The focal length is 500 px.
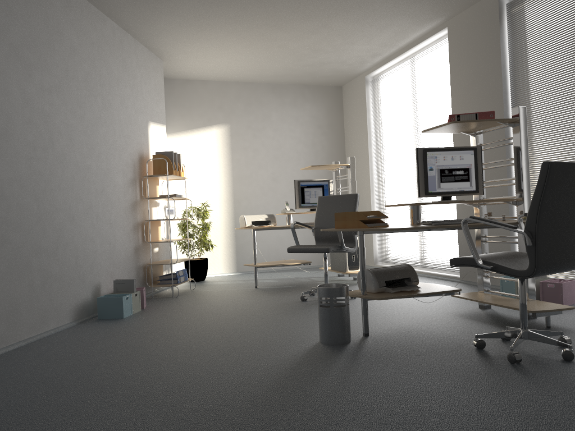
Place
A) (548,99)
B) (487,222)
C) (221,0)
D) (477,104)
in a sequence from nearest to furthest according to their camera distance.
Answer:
(487,222) → (548,99) → (221,0) → (477,104)

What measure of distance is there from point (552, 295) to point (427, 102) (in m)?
3.18

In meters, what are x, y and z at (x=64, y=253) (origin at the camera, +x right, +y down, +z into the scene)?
(-1.88, 0.32, 4.19)

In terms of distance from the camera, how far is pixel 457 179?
3781mm

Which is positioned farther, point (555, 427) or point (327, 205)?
point (327, 205)

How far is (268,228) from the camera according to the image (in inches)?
236

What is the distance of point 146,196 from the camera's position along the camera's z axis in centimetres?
572

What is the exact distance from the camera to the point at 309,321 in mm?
3924

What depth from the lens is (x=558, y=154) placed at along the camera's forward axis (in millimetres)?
4432

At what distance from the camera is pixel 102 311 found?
447 cm

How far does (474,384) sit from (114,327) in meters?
2.87

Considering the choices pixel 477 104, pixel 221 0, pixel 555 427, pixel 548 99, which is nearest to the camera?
pixel 555 427

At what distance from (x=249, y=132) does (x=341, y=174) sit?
1.69 metres

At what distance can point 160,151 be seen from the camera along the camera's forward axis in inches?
252

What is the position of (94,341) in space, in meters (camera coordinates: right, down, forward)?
(-1.40, 0.91, 3.60)

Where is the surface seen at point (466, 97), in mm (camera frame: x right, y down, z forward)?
(1958, -1288, 5452)

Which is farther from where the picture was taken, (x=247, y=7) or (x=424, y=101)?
(x=424, y=101)

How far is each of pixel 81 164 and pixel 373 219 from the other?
270cm

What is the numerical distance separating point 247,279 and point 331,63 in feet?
10.7

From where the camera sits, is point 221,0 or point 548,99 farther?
point 221,0

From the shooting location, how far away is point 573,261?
8.89 ft

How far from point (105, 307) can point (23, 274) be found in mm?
945

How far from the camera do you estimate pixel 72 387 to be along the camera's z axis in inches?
102
